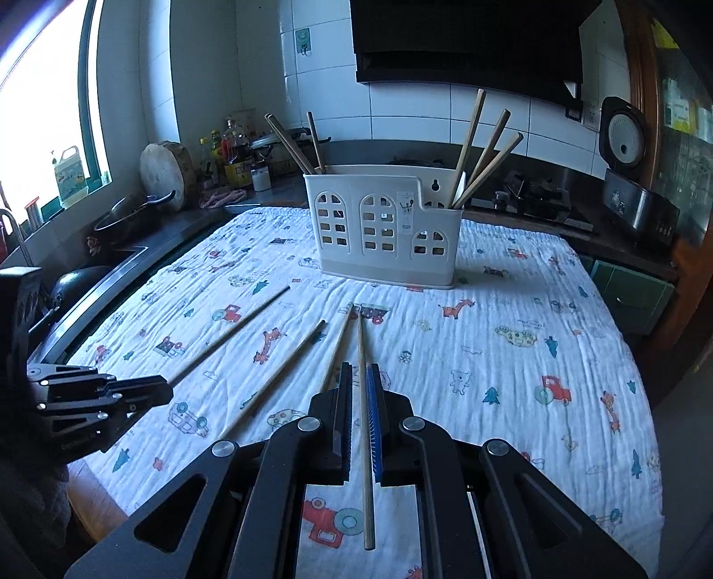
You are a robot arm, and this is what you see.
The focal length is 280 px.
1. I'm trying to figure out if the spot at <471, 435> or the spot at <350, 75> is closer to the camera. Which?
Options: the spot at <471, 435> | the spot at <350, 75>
the spot at <471, 435>
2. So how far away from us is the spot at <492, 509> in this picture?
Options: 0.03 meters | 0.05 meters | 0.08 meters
0.05 meters
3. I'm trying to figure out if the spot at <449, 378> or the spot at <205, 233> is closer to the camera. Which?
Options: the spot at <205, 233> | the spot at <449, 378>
the spot at <449, 378>
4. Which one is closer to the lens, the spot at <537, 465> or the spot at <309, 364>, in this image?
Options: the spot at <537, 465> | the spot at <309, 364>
the spot at <537, 465>
